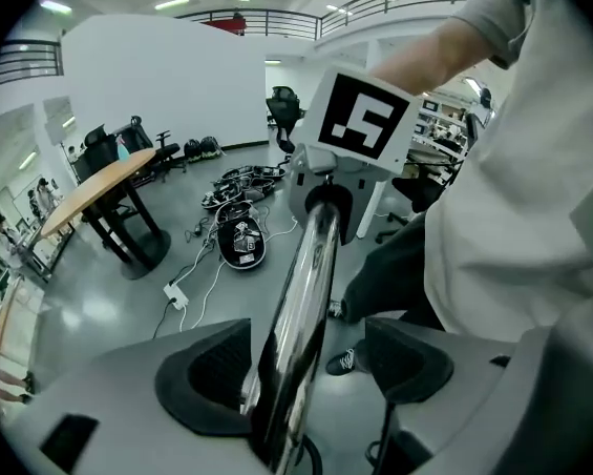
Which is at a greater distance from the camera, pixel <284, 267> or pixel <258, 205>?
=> Pixel <258, 205>
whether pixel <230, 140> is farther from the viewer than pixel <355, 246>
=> Yes
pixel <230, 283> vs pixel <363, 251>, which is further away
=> Pixel <363, 251>
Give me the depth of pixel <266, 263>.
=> Approx. 113.7 cm
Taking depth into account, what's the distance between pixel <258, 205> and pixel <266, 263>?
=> Approx. 74.7 cm
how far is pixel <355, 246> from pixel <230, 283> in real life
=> Approx. 98.3 cm
